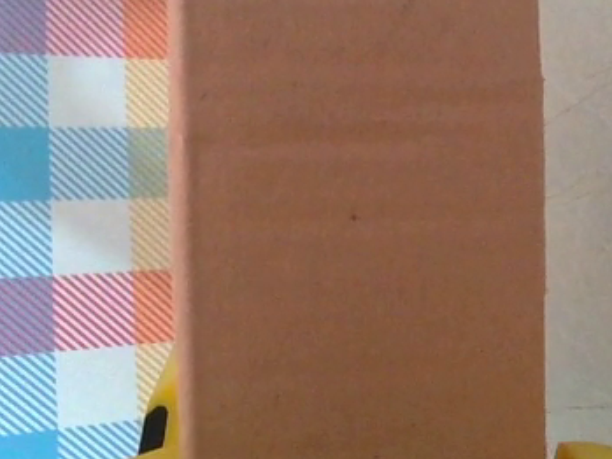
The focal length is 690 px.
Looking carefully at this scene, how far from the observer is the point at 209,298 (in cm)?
7.8

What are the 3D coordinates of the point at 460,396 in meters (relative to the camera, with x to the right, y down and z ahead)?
(0.018, 0.020, 0.081)

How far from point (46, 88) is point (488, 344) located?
33.18 inches

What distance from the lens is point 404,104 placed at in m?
0.080

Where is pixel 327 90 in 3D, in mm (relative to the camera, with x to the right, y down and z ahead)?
(3, -16, 79)

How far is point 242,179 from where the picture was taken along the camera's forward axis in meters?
0.078

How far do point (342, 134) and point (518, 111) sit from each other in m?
0.021

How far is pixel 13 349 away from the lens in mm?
802

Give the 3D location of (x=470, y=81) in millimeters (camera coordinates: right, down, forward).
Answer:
(20, -18, 80)

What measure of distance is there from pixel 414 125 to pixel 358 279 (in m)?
0.019

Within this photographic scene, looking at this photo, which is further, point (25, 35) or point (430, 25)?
point (25, 35)

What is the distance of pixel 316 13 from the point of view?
0.079 metres

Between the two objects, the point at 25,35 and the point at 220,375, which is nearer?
the point at 220,375

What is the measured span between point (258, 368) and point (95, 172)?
31.76 inches

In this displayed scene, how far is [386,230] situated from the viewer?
80mm

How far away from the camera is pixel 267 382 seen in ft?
0.260

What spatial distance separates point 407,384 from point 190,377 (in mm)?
25

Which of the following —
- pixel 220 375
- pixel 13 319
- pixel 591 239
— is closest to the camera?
pixel 220 375

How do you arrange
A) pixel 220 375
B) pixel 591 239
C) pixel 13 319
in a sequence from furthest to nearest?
pixel 13 319 → pixel 591 239 → pixel 220 375

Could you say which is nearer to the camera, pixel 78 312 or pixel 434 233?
pixel 434 233

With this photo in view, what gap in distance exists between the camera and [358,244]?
0.261ft

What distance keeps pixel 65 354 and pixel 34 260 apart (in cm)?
11.4

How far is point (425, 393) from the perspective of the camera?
3.18 inches
